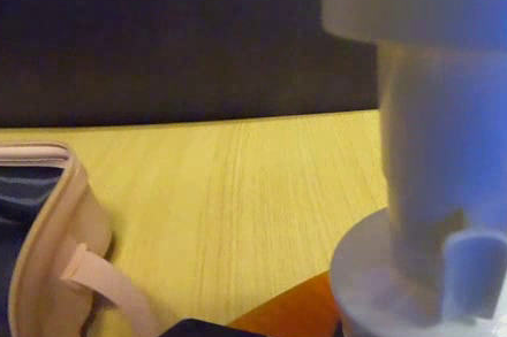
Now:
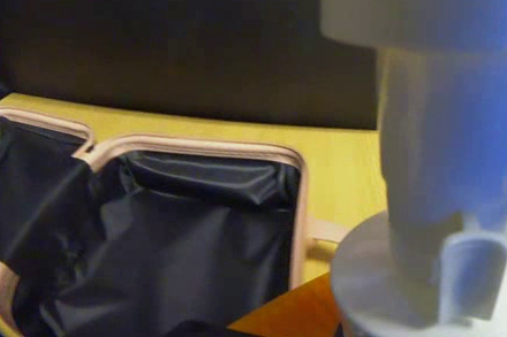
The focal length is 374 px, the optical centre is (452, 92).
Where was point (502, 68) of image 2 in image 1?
on the gripper
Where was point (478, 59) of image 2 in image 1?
on the gripper
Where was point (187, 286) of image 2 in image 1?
out of view
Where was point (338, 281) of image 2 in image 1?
on the gripper
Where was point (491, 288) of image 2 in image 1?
on the gripper
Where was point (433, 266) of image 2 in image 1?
on the gripper
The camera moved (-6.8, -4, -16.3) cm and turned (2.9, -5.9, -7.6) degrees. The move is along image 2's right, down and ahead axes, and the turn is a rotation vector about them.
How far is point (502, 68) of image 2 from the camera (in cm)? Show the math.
Same point in image 1: it moves with the camera, so can't triangulate
Depth by eye ~ 4.7 cm
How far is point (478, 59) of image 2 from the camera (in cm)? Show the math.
Same point in image 1: it moves with the camera, so can't triangulate
Depth by eye ~ 4.6 cm
